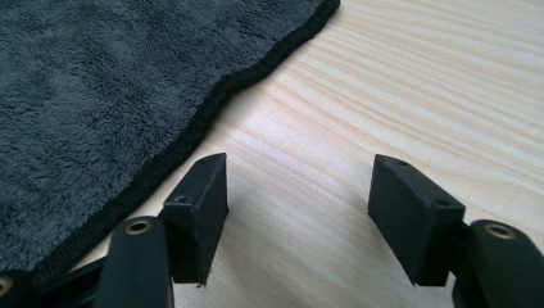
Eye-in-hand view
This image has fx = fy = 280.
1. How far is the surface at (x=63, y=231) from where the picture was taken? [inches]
3.5in.
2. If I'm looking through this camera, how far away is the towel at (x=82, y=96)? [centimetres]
12.2cm.
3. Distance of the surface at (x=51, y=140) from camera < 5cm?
Nope.
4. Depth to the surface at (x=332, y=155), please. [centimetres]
12.0cm.
